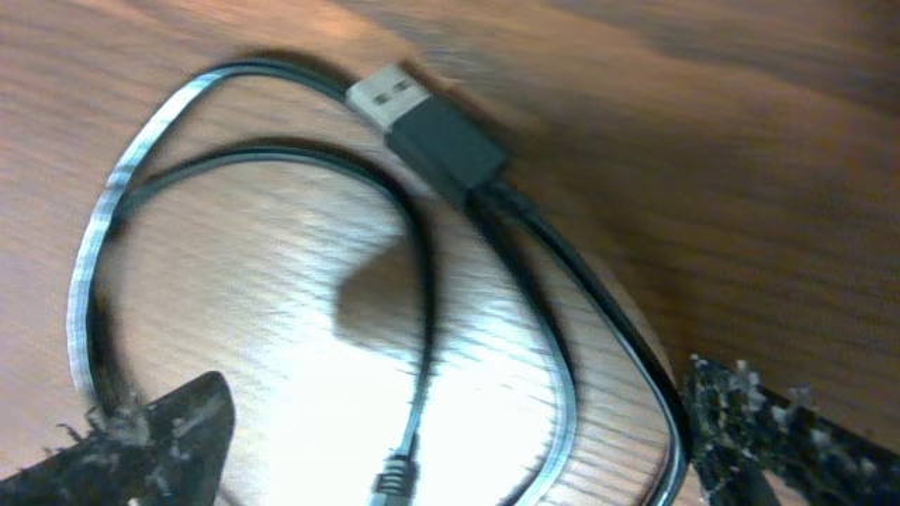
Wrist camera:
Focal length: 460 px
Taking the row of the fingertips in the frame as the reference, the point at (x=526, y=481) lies below it.
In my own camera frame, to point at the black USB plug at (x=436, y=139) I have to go up.
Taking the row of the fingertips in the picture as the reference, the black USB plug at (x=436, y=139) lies above it.
